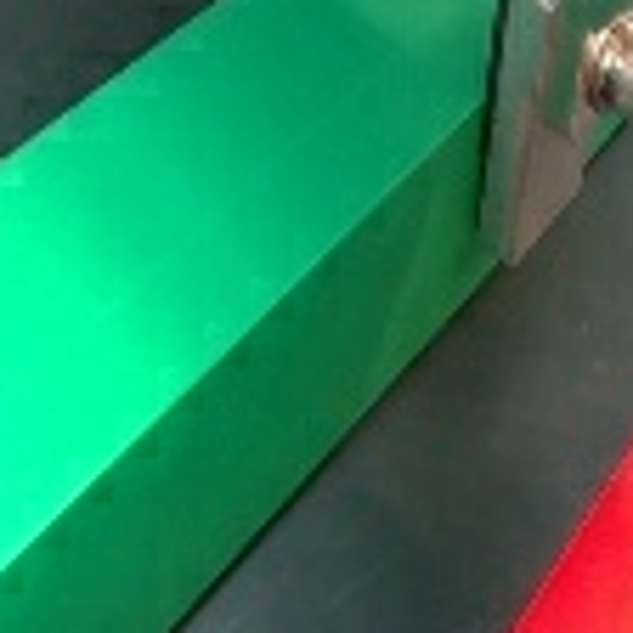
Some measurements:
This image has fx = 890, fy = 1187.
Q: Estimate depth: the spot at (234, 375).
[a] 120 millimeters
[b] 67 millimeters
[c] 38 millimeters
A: [a] 120 millimeters
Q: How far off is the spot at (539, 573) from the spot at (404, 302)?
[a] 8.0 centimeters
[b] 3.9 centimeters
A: [b] 3.9 centimeters
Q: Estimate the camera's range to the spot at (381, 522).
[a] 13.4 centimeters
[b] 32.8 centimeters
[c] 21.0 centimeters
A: [a] 13.4 centimeters
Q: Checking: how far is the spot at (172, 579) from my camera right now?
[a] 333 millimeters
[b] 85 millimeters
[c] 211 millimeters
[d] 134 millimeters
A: [d] 134 millimeters
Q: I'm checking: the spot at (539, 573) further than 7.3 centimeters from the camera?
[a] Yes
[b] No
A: [a] Yes
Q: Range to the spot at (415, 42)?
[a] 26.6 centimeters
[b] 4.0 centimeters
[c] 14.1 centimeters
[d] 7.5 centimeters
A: [c] 14.1 centimeters
